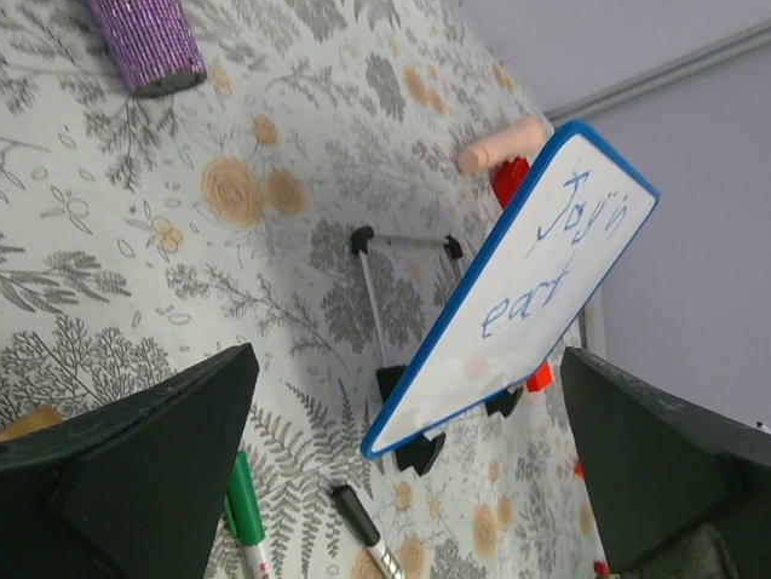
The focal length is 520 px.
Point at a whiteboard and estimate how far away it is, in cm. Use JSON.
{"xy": [582, 204], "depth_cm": 30.0}
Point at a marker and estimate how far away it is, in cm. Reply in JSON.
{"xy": [347, 503], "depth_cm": 29.1}
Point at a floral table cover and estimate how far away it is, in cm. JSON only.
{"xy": [122, 236], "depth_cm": 22.7}
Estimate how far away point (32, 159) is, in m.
0.20
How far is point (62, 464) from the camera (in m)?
0.07
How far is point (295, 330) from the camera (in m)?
0.30
